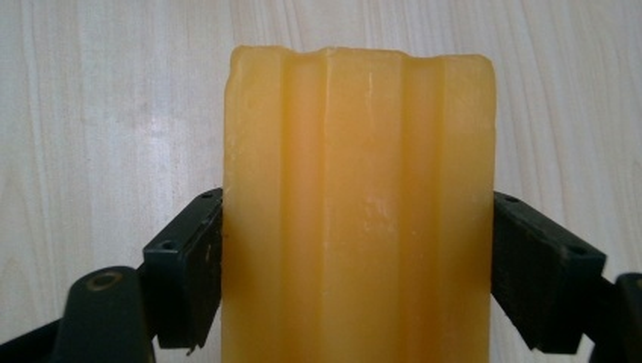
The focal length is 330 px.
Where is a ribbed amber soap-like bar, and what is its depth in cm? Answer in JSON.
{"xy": [359, 126], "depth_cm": 7.9}
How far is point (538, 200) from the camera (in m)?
0.195
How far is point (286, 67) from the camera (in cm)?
8.2
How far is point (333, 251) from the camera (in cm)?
7.8
